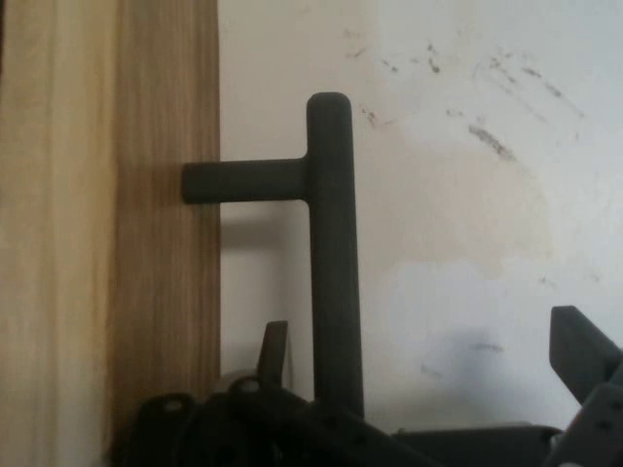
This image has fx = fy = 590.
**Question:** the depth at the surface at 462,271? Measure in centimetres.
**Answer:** 24.5 centimetres

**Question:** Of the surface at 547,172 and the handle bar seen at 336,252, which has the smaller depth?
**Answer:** the handle bar seen at 336,252

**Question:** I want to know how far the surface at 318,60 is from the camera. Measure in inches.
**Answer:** 10.4 inches

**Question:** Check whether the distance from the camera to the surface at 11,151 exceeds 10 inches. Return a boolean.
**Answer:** false

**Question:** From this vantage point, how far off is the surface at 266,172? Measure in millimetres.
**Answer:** 190 millimetres

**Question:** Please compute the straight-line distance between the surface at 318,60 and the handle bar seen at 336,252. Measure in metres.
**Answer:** 0.118 metres

